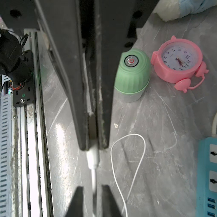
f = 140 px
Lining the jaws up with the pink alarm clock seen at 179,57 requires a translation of 0.233 metres right and 0.037 metres up.
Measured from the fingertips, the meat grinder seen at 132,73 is 0.251 metres away.
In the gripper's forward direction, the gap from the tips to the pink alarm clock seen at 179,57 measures 0.331 metres.
